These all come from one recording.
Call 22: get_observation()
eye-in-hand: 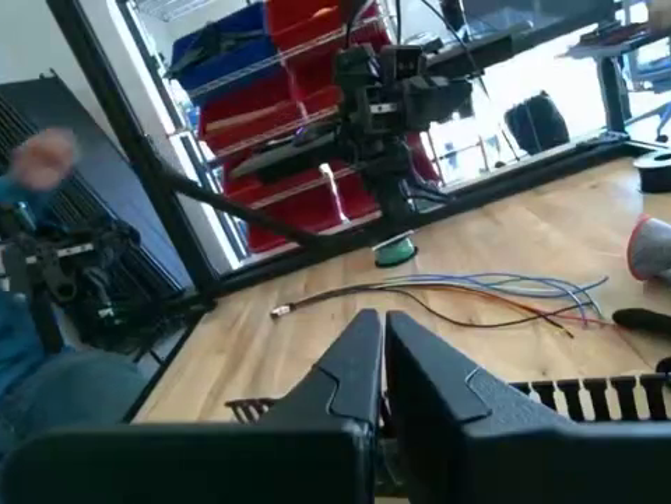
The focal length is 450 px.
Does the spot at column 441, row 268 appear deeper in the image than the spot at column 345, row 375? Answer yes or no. yes
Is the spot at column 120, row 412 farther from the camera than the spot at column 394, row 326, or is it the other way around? the spot at column 120, row 412
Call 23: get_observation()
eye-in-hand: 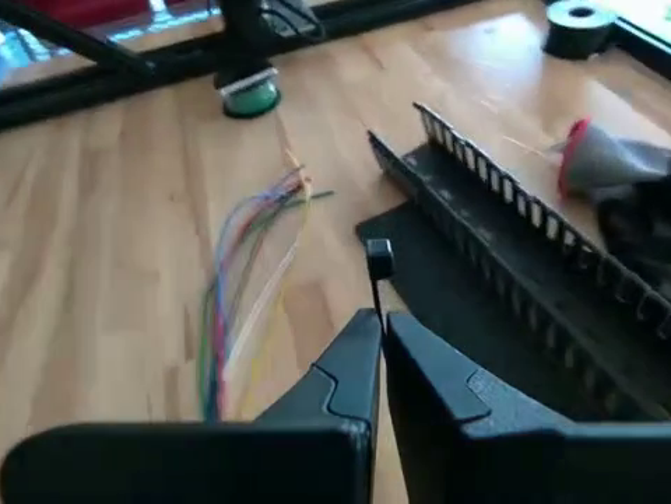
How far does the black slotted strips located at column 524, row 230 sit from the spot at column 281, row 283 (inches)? 7.0 inches
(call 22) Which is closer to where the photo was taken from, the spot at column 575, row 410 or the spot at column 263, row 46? the spot at column 575, row 410
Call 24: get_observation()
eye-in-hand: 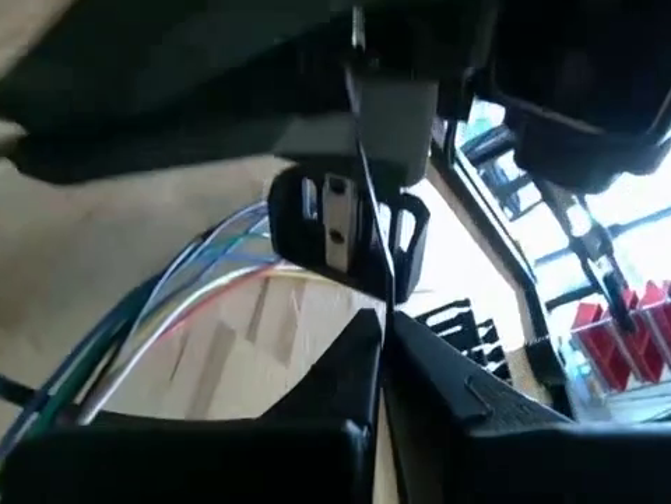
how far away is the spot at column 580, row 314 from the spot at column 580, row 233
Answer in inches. 47.9 inches
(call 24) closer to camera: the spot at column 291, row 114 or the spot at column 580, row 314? the spot at column 291, row 114
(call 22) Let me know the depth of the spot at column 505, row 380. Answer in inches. 13.4 inches
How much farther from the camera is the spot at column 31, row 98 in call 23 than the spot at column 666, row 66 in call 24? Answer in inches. 18.1 inches
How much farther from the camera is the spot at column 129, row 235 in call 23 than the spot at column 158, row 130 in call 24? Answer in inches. 12.7 inches
